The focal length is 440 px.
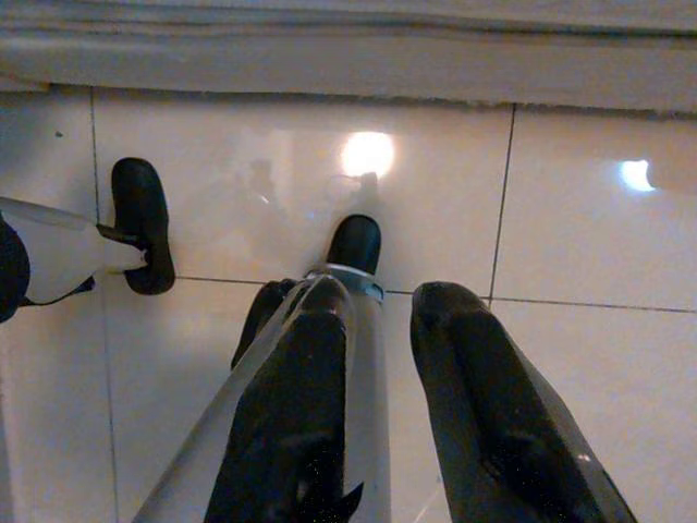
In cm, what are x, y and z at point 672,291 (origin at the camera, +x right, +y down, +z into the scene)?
(45.7, 4.9, 60.7)

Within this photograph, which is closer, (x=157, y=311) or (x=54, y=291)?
(x=54, y=291)

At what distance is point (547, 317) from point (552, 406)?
0.632 metres

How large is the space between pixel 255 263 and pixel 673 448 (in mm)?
702

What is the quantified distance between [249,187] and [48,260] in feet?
0.916

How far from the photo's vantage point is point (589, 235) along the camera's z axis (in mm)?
599

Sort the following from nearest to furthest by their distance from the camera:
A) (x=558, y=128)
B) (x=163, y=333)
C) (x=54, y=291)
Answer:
(x=54, y=291)
(x=558, y=128)
(x=163, y=333)

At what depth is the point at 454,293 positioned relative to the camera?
8.8 centimetres

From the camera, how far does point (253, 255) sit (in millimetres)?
626

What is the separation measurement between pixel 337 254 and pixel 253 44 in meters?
0.338

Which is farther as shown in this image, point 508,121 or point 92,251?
point 508,121

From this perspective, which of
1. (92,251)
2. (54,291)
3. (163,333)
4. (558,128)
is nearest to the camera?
(54,291)

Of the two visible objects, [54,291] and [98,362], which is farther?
[98,362]

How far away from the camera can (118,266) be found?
540 mm

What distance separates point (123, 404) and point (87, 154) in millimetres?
385

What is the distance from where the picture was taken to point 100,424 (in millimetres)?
694

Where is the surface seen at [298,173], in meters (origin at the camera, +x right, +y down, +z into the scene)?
(-0.063, -0.111, 0.596)

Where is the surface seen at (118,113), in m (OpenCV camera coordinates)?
(-0.305, -0.191, 0.589)

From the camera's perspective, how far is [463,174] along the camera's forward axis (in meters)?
0.587

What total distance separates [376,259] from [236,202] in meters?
0.208

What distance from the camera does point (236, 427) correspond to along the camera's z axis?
6.2 centimetres

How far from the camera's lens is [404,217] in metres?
0.602

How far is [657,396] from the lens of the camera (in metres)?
0.656
